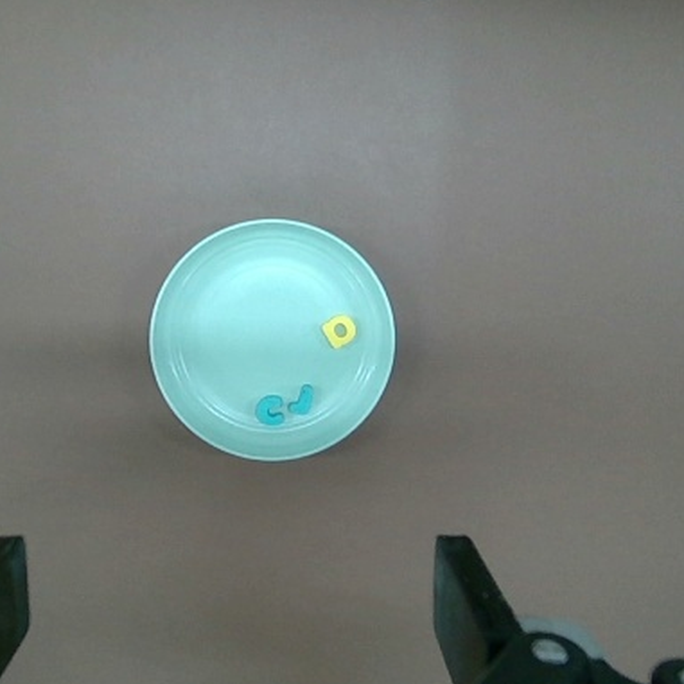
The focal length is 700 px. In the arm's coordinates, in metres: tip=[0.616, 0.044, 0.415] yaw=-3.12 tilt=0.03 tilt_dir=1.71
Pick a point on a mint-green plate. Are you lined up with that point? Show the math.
Mint-green plate: at (245, 306)
Where the gripper would land: (262, 301)
Gap right in the picture ≈ -0.014 m
Gap up in the picture ≈ -0.004 m
Picture right, in the arm's axes = (cos(yaw), sin(yaw)) = (cos(-3.12), sin(-3.12)) = (-1.000, -0.022)
Picture up, in the arm's axes = (-sin(yaw), cos(yaw)) = (0.022, -1.000)
Move = gap right * picture right + gap up * picture up = -0.014 * (-1.000, -0.022) + (-0.004) * (0.022, -1.000) = (0.014, 0.004) m
Target = tip + move = (0.616, 0.044) + (0.014, 0.004) = (0.630, 0.048) m
Length of the move = sqrt(0.014^2 + 0.004^2) = 0.015 m
Lined up (within 0.02 m)? 0.015 < 0.02, so yes
